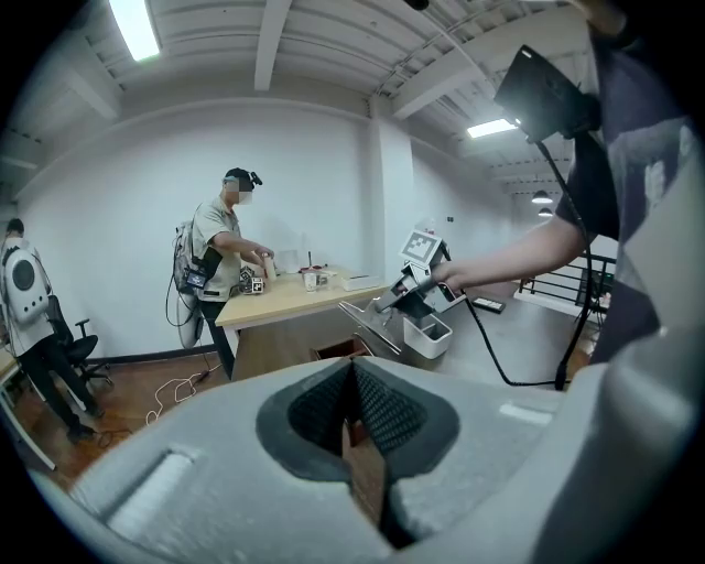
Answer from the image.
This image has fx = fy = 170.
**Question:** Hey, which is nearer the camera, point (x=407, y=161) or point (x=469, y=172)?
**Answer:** point (x=407, y=161)

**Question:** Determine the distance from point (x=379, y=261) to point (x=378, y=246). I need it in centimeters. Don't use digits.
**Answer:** nineteen centimetres

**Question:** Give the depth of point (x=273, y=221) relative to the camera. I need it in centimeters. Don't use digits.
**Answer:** one hundred forty-nine centimetres

